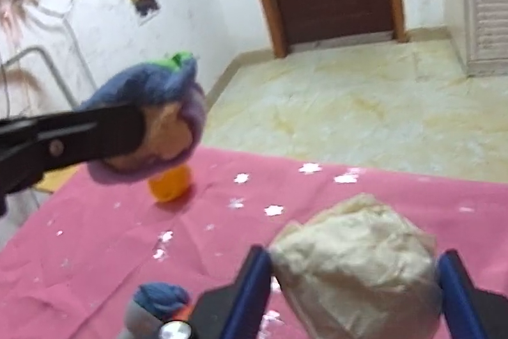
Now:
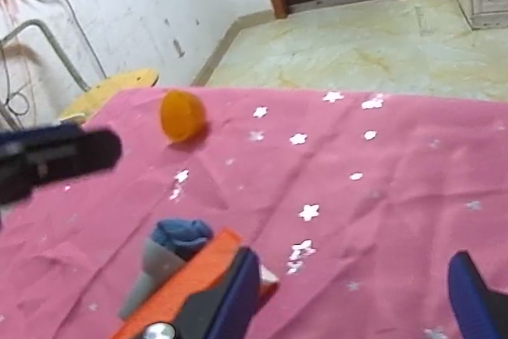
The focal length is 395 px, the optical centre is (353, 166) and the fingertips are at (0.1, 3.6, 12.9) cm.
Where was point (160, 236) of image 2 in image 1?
[142, 299]
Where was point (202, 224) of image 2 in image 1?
[181, 290]
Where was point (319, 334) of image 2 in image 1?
out of view
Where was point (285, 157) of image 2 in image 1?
[261, 227]
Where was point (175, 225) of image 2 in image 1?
[155, 290]
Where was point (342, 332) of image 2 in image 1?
out of view
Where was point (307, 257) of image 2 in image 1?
[274, 327]
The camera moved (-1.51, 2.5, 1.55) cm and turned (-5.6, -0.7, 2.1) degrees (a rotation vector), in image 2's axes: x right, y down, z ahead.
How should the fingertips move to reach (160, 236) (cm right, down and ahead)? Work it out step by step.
In image 1: (142, 299)
Lens distortion: too large to triangulate
Depth by eye ≈ 19.2 cm
Right of the camera ≈ -10.4 cm
Down from the camera ≈ 3.8 cm
Offset = (right, down, depth) − fingertips = (-10.4, 3.8, 19.2) − (0.1, 3.6, 12.9) = (-10.5, 0.2, 6.3) cm
If I closed now, would that point be between the fingertips? no
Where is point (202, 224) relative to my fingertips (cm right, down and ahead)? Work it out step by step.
In image 1: (181, 290)
Lens distortion: too large to triangulate
Depth by eye ≈ 20.2 cm
Right of the camera ≈ -8.2 cm
Down from the camera ≈ 3.2 cm
Offset = (right, down, depth) − fingertips = (-8.2, 3.2, 20.2) − (0.1, 3.6, 12.9) = (-8.3, -0.4, 7.3) cm
If I closed now, would that point be between the fingertips? no
